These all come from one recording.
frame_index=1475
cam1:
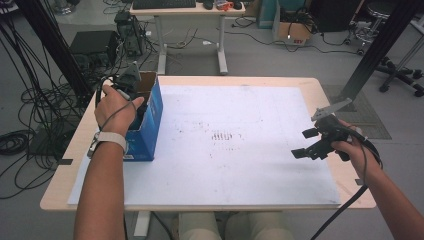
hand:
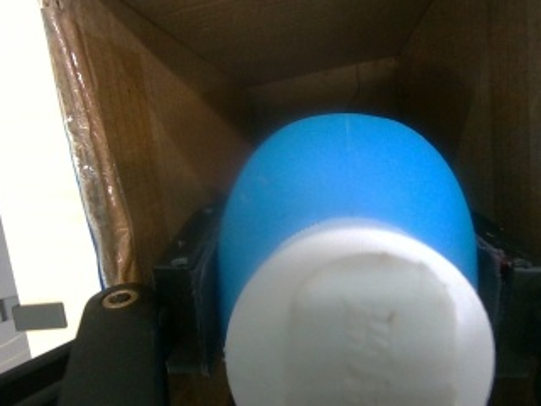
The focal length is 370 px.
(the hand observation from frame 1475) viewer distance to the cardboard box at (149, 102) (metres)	0.105
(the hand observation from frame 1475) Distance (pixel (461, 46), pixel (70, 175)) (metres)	0.278
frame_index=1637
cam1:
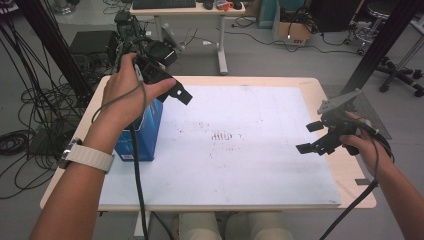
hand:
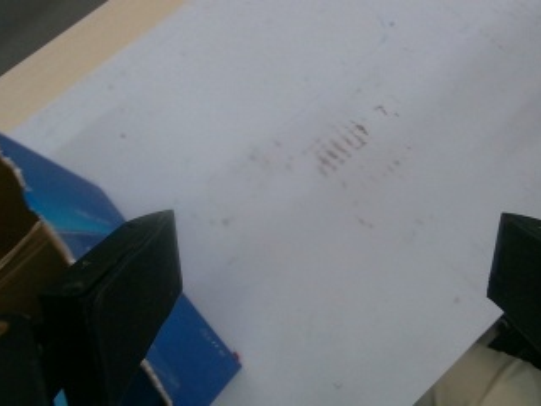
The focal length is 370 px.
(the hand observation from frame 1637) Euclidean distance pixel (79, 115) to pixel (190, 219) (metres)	0.183
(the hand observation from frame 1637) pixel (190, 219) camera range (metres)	0.401
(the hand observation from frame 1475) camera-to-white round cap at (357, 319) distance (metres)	0.056
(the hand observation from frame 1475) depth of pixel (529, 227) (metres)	0.069
